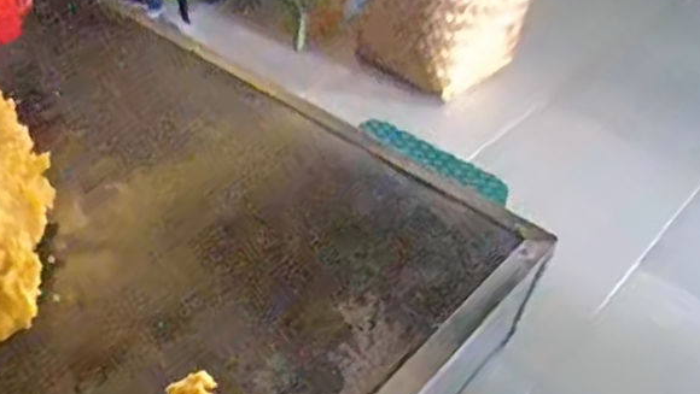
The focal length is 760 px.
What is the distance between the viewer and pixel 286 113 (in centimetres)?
79.4

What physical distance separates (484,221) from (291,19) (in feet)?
5.509

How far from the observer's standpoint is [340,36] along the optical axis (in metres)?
2.211

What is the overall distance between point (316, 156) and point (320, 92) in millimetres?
1593

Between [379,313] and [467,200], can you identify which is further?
[467,200]

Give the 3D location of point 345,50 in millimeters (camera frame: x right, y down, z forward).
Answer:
(-15, -426, 2222)

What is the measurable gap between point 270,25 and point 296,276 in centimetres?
182.6

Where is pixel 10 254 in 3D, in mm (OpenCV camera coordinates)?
(-260, 44, 556)

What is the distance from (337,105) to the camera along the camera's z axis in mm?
2360

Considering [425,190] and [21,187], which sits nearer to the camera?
[21,187]

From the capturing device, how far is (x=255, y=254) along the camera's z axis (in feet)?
2.015

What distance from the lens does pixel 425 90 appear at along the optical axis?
217.4cm

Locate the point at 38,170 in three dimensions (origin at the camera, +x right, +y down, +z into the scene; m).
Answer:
(-0.257, -0.022, 0.605)

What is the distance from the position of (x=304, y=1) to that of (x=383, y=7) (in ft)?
0.959

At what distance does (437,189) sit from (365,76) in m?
1.547

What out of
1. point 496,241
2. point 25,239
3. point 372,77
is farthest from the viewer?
point 372,77

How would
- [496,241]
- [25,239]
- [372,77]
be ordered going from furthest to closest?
1. [372,77]
2. [496,241]
3. [25,239]

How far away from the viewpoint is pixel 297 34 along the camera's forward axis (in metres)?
2.282

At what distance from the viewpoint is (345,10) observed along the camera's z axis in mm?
2153

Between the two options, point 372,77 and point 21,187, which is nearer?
point 21,187

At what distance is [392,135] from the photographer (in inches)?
50.40

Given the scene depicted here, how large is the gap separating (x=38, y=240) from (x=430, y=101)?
5.606 ft

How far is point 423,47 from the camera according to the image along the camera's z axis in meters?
2.023
